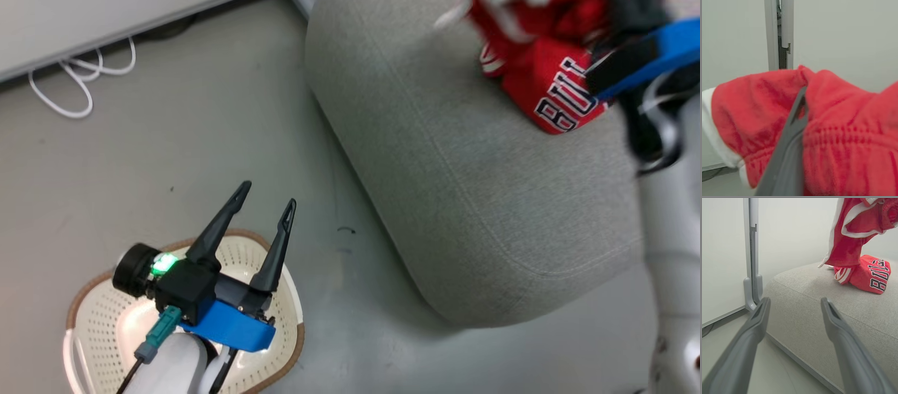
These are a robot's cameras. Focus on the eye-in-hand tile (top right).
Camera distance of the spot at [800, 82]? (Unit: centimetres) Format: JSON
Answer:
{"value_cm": 10.5}
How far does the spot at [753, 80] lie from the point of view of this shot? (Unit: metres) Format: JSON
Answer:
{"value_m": 0.113}
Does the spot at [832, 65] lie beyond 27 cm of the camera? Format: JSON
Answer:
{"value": true}
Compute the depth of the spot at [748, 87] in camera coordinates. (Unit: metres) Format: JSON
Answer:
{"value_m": 0.113}
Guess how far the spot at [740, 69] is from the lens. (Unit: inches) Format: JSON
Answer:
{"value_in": 24.0}
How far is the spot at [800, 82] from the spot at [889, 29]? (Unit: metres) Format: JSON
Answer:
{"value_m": 0.651}
